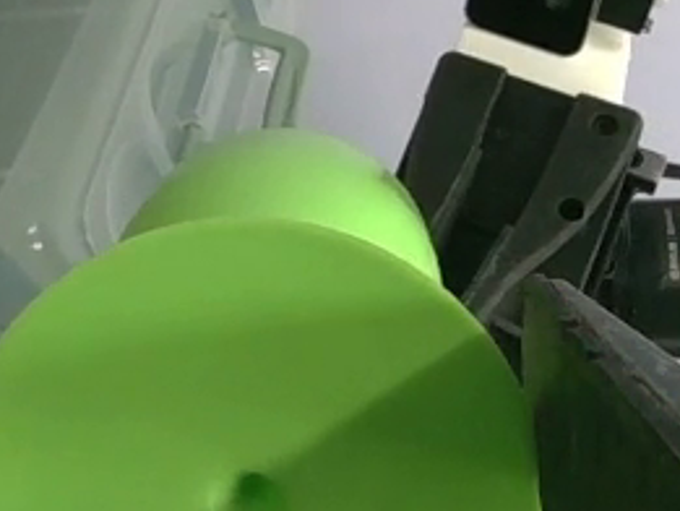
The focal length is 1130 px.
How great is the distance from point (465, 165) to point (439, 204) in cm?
1.8

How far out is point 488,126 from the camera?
347 millimetres

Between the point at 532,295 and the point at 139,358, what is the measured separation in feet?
0.162

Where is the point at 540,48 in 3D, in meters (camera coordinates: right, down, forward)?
(0.066, -0.069, 0.373)

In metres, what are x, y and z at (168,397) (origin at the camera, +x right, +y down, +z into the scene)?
(-0.021, 0.017, 0.136)

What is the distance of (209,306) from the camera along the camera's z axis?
0.443 feet

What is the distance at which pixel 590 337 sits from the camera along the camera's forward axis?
0.122 metres

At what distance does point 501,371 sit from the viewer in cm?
13.8

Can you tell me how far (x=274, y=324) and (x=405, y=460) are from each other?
2.3cm

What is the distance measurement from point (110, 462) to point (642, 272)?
0.304 m

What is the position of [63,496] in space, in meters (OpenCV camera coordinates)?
(-0.033, 0.029, 0.137)

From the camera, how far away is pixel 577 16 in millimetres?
362

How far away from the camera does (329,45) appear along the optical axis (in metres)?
0.913

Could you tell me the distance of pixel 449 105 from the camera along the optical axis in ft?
1.127

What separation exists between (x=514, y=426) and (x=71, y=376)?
0.053 meters

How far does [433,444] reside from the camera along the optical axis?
138 mm

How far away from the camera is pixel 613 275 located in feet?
1.333
